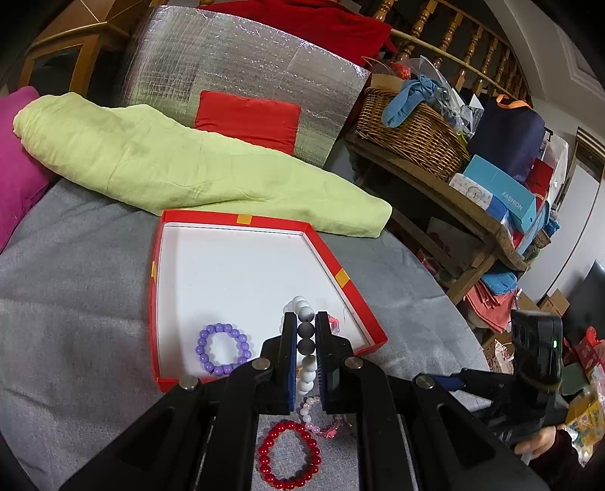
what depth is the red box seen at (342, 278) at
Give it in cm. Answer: 35.8 cm
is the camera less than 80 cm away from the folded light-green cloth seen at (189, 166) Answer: Yes
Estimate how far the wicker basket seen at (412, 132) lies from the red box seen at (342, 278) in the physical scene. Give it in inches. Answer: 24.3 in
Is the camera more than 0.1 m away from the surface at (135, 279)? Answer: Yes
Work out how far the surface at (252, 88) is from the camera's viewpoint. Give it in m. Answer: 0.726 m
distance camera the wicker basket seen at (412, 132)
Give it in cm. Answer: 63.3 cm
